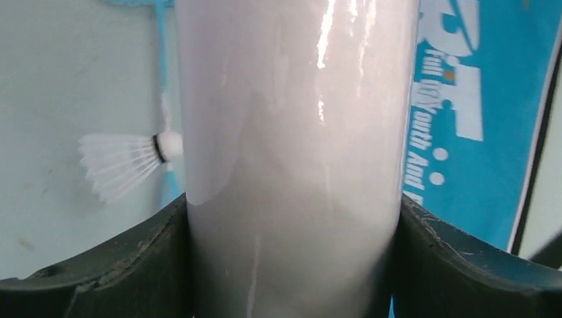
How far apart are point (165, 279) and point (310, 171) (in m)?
0.046

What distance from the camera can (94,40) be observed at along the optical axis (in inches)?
17.38

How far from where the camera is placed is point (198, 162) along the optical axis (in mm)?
97

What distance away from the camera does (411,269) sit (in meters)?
0.104

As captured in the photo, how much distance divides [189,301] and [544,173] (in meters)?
0.357

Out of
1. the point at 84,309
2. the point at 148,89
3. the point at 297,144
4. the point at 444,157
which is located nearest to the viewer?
the point at 84,309

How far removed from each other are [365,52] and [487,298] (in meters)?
0.052

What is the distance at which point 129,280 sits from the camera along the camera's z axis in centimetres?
7.9

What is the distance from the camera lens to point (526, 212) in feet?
1.093

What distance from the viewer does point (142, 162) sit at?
1.118 ft

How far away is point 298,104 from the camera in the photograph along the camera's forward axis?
8.2 centimetres

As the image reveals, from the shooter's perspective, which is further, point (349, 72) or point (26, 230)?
point (26, 230)

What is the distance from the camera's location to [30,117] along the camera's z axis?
411 millimetres

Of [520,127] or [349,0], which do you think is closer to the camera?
[349,0]

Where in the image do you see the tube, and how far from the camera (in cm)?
[293, 109], 8.2 cm

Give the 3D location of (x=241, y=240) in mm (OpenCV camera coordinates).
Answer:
(-9, 19, 93)

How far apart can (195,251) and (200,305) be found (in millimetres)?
16

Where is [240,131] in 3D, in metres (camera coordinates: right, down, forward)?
(-0.009, -0.006, 0.086)
